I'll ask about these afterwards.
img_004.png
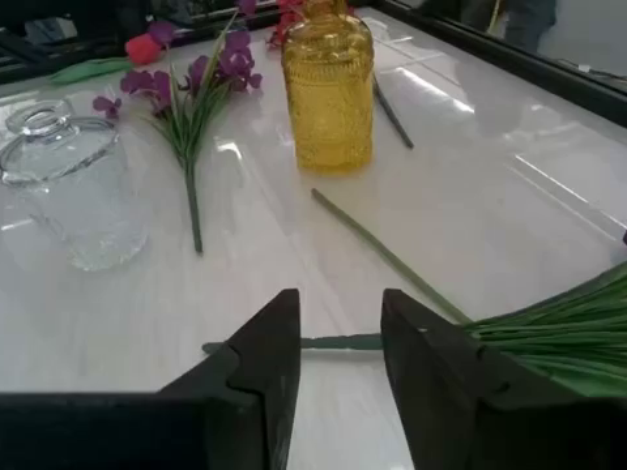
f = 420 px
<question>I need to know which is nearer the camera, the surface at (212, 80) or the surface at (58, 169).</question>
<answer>the surface at (58, 169)</answer>
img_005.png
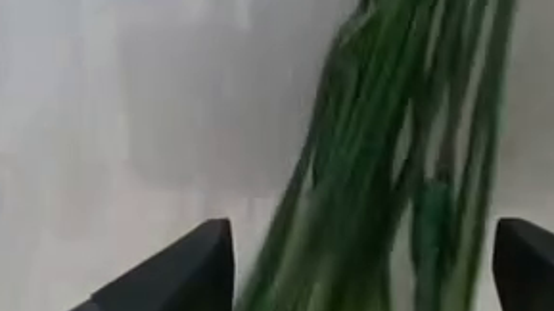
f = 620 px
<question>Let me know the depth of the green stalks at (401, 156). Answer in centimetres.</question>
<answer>12cm</answer>
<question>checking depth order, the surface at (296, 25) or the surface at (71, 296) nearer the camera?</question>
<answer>the surface at (296, 25)</answer>
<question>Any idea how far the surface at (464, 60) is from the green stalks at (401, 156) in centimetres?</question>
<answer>2cm</answer>
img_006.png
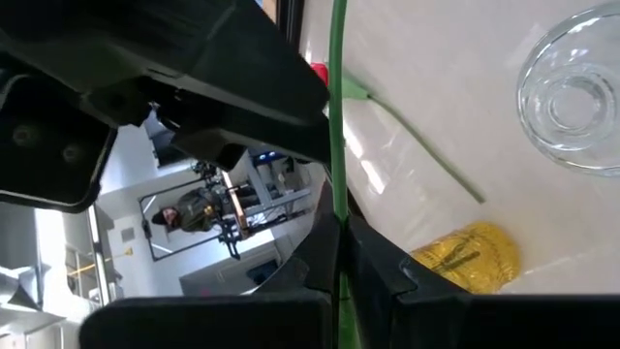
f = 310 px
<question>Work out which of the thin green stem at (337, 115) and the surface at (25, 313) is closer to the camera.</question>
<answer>the thin green stem at (337, 115)</answer>
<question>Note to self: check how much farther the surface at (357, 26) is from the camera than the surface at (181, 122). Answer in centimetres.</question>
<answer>25cm</answer>
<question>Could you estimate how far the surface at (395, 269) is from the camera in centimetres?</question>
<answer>7cm</answer>
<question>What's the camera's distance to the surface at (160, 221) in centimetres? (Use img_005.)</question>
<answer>14cm</answer>
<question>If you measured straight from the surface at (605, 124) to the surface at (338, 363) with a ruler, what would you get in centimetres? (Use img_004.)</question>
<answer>31cm</answer>
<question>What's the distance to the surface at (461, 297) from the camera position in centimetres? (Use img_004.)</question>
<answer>23cm</answer>
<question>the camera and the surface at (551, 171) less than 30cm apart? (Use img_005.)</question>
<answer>yes</answer>
